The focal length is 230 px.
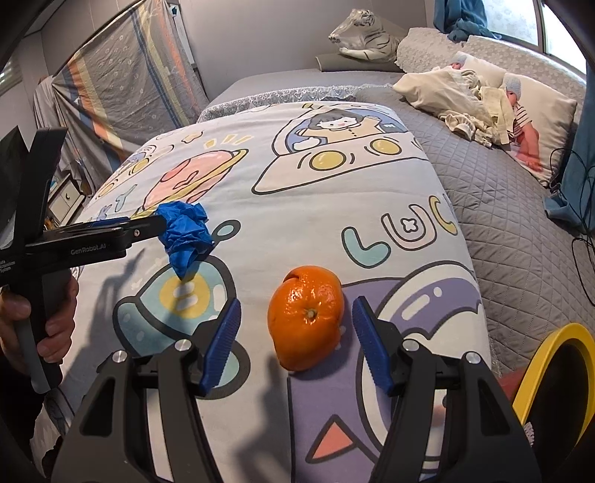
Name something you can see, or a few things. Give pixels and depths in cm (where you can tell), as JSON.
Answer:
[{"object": "yellow-rimmed black bin", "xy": [558, 375]}, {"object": "grey quilt", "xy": [501, 207]}, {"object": "plush tiger", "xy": [367, 35]}, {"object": "orange", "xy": [306, 316], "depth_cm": 11.8}]

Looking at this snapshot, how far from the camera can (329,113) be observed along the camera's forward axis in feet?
1.27

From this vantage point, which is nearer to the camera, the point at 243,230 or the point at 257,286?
the point at 257,286

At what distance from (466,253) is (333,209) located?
147mm

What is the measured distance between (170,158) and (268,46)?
195.3 centimetres

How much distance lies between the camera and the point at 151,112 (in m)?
1.41

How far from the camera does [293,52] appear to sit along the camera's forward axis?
156.0 centimetres

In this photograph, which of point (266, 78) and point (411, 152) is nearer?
point (411, 152)

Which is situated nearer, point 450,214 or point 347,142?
point 450,214

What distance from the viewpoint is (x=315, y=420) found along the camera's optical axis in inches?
4.16

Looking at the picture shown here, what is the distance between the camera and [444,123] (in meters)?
0.63

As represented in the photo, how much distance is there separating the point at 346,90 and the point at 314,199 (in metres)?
1.18

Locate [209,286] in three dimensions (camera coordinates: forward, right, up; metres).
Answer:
(0.187, -0.077, -0.039)

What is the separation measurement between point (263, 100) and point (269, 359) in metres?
1.32

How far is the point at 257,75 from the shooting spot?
1.66m

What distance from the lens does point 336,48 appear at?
59.02 inches

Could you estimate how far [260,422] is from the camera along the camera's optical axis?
0.353 ft

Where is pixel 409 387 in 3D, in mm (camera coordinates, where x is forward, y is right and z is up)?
(53, 34, -44)
